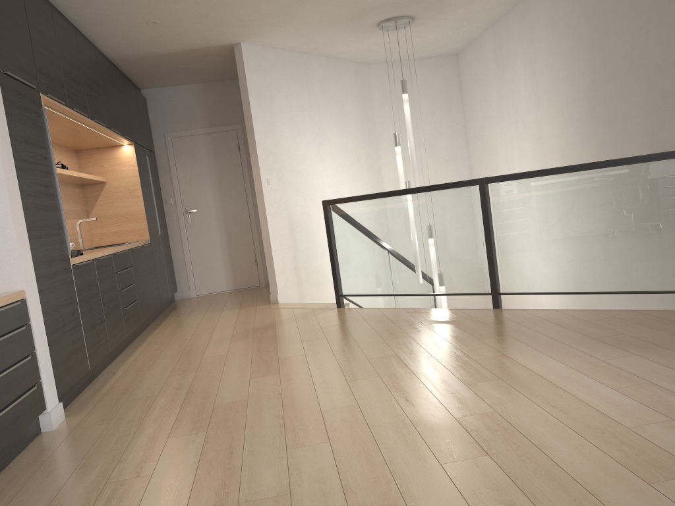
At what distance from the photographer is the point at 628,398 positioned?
2.43 m

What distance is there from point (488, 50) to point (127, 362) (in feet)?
17.1

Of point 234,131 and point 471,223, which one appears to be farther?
point 234,131

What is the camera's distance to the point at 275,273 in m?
6.13

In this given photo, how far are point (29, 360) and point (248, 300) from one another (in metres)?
3.79

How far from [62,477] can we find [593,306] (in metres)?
4.57

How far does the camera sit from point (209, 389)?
11.2 feet

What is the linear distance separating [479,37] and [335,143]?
2142mm

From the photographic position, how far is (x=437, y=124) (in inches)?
309

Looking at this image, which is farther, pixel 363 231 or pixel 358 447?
pixel 363 231

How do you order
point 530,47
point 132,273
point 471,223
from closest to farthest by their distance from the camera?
point 471,223 → point 132,273 → point 530,47

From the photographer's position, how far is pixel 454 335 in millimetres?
3837

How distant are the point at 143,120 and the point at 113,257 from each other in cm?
279

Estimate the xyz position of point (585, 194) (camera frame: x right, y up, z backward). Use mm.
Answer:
(1683, 400, -3963)

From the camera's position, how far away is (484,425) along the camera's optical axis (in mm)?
2360

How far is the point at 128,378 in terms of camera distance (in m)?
3.90

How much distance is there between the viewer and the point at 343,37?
627cm

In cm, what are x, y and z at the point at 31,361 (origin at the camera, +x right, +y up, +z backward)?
(-154, -55, -295)

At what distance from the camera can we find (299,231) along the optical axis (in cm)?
646

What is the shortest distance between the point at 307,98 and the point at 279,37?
34.9 inches

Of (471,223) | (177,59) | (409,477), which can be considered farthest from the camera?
(177,59)

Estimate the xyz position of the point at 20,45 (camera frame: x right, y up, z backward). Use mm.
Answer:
(-1857, 1217, -3421)
